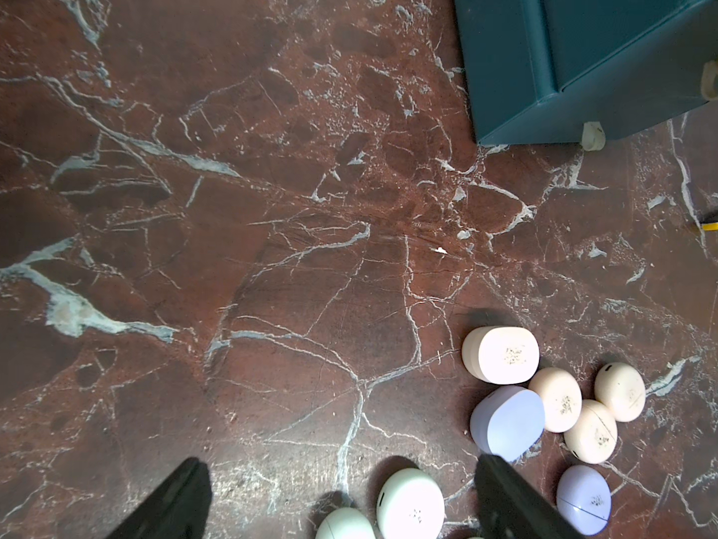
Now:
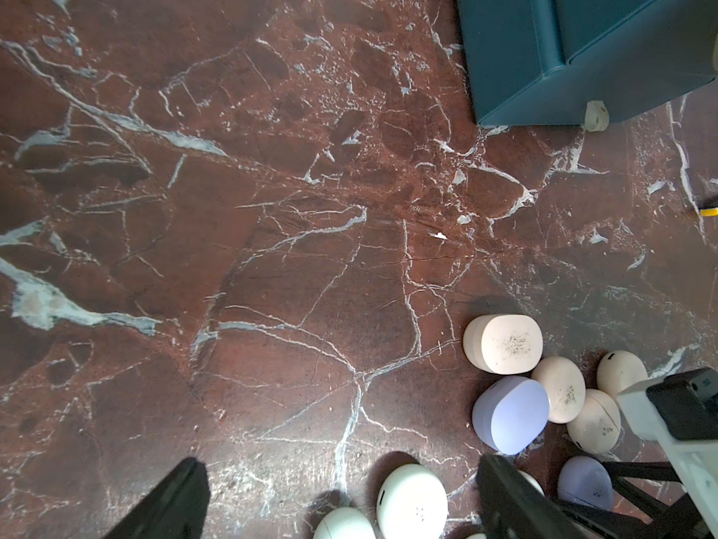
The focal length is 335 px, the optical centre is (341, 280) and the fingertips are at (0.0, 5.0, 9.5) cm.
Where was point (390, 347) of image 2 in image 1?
[391, 356]
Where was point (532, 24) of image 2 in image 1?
[527, 53]
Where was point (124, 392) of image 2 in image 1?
[144, 395]
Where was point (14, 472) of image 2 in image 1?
[46, 466]
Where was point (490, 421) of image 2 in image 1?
[487, 429]
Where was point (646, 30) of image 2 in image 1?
[634, 62]
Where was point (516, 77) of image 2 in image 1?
[513, 101]
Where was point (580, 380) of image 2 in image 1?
[576, 391]
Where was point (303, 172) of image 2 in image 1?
[311, 191]
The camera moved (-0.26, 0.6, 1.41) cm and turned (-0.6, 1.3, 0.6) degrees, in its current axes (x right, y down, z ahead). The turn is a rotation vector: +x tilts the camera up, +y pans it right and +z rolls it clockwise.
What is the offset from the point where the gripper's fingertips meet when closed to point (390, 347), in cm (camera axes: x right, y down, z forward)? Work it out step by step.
Same point in image 1: (391, 356)
Lens distortion: small
With the camera's turn undone = (391, 356) rotated by (0.6, -1.3, -0.6) degrees = (384, 352)
Parallax in x = 384 - 390 = -6 px, too small to triangulate
Estimated depth ≈ 23.9 cm
Right of the camera ≈ 3.5 cm
Down from the camera ≈ 4.5 cm
From the fingertips = (right, down, depth) - fingertips = (3.5, 4.5, 23.9) - (0.0, 5.0, 9.5) = (3.5, -0.5, 14.4) cm
Would the fingertips close on that exact spot? no
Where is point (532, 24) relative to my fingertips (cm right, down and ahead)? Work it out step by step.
Same point in image 1: (527, 53)
Lens distortion: small
With the camera's turn undone = (527, 53) rotated by (0.6, -1.3, -0.6) degrees = (516, 49)
Parallax in y = 49 - 24 = 25 px
Pixels from centre = 49 - 280 = -231 px
Depth = (focal length · move down - pixels from centre · move ahead) / parallax = (335 · 0.6 - (-231) · 1.41) / 25 = (201 - (-325.71)) / 25 = 526.71 / 25 = 21.1 cm
Right of the camera ≈ 12.1 cm
Down from the camera ≈ -15.1 cm
From the fingertips = (right, down, depth) - fingertips = (12.1, -15.1, 21.1) - (0.0, 5.0, 9.5) = (12.1, -20.1, 11.6) cm
Would the fingertips close on that exact spot? no
